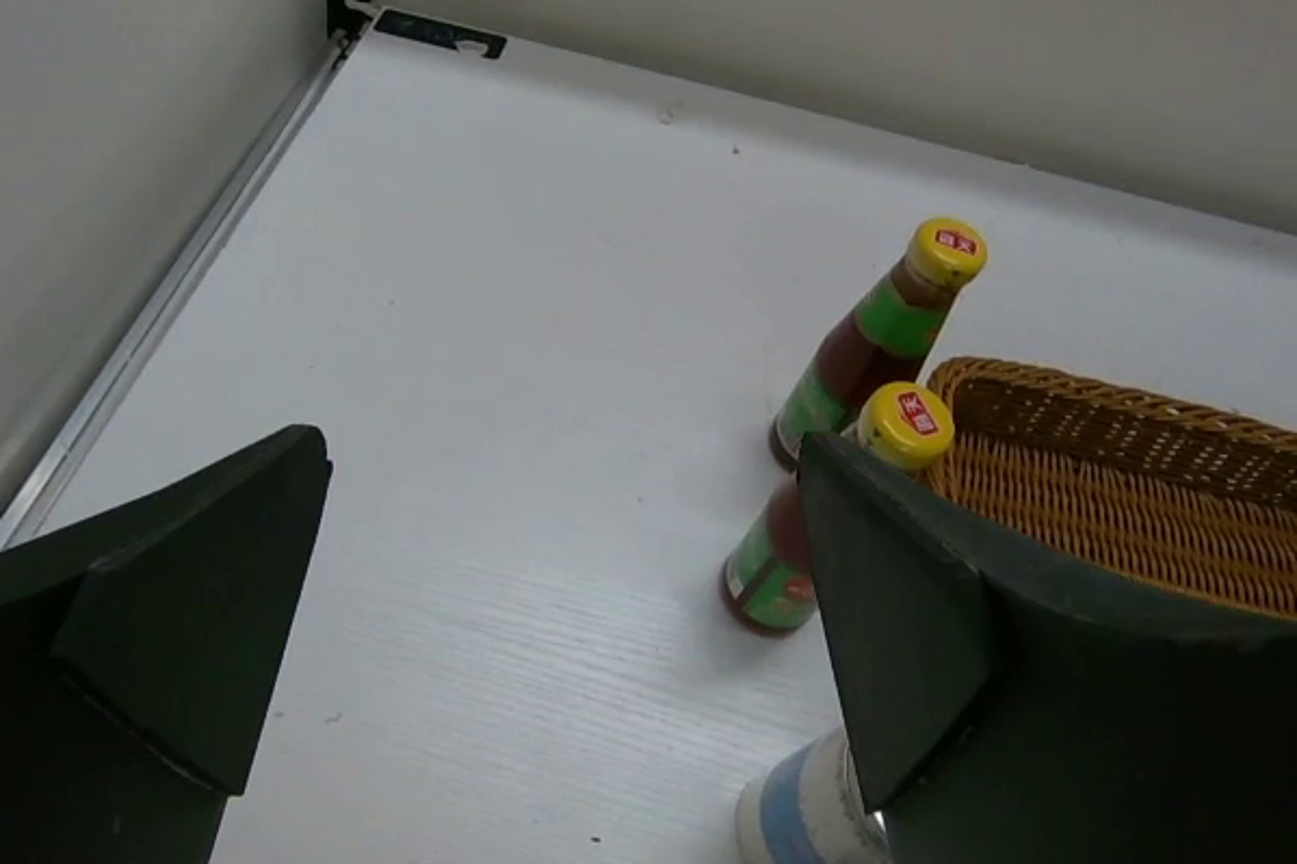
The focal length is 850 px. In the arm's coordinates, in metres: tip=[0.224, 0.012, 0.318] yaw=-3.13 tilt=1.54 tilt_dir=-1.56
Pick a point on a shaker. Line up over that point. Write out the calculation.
Shaker: at (810, 810)
Where the gripper would land: (472, 787)
Offset right in the picture ~ 0.124 m
Offset up in the picture ~ -0.020 m
Picture right, in the arm's axes = (cos(yaw), sin(yaw)) = (cos(-3.13), sin(-3.13)) = (-1.000, -0.012)
Picture up, in the arm's axes = (-sin(yaw), cos(yaw)) = (0.012, -1.000)
Move = offset right * picture right + offset up * picture up = 0.124 * (-1.000, -0.012) + (-0.020) * (0.012, -1.000) = (-0.124, 0.019) m
New position = tip + move = (0.224, 0.012) + (-0.124, 0.019) = (0.100, 0.031) m
Distance to move = sqrt((-0.124)**2 + 0.019**2) = 0.125 m
Lined up before moving (within 0.02 m)? 0.125 >= 0.02, so no
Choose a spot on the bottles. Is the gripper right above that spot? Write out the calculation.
Bottles: at (774, 568)
Where the gripper would land: (472, 787)
Offset right in the picture ~ 0.132 m
Offset up in the picture ~ 0.088 m
Picture right, in the arm's axes = (cos(yaw), sin(yaw)) = (cos(-3.13), sin(-3.13)) = (-1.000, -0.012)
Picture up, in the arm's axes = (-sin(yaw), cos(yaw)) = (0.012, -1.000)
Move = offset right * picture right + offset up * picture up = 0.132 * (-1.000, -0.012) + 0.088 * (0.012, -1.000) = (-0.131, -0.090) m
New position = tip + move = (0.224, 0.012) + (-0.131, -0.090) = (0.093, -0.078) m
Distance to move = sqrt((-0.131)**2 + (-0.090)**2) = 0.159 m
Lined up (within 0.02 m)? 0.159 >= 0.02, so no
